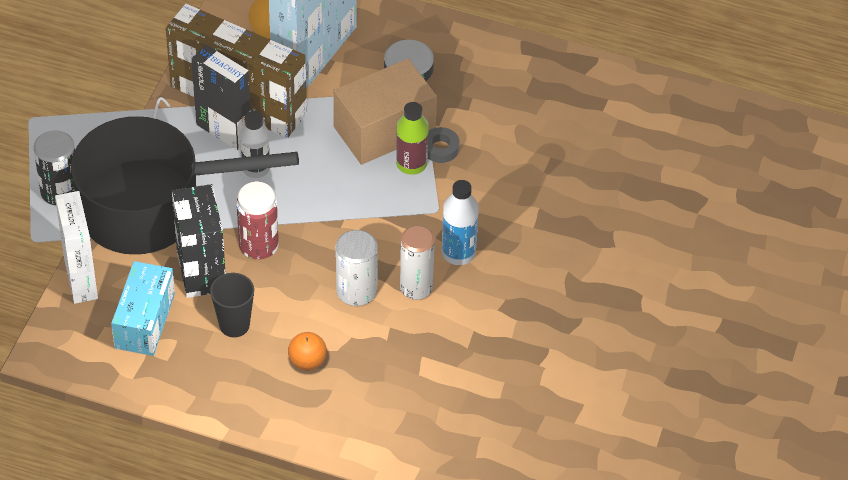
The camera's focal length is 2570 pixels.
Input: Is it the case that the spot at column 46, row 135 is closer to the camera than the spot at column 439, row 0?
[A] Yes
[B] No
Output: A
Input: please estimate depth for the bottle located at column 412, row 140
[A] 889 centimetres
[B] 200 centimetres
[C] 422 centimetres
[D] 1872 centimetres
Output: C
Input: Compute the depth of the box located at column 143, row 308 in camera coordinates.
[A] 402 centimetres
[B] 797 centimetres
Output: A
